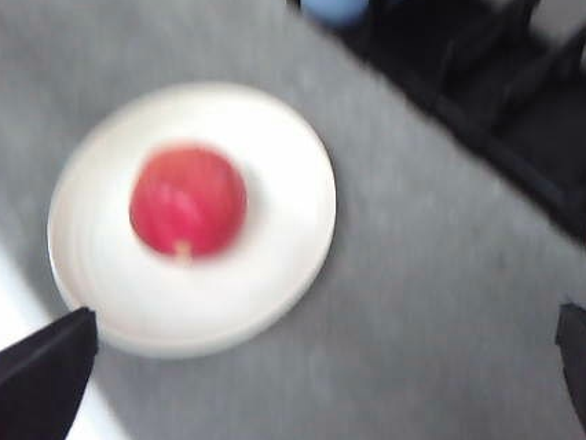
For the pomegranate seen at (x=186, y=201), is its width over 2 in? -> Yes.
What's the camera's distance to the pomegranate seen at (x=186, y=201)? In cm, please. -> Approx. 38.6 cm.
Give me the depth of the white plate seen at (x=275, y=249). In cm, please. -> Approx. 44.4 cm.
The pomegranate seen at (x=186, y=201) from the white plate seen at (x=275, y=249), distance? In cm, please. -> Approx. 8.5 cm.
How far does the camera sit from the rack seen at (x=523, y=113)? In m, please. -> Approx. 0.483 m.
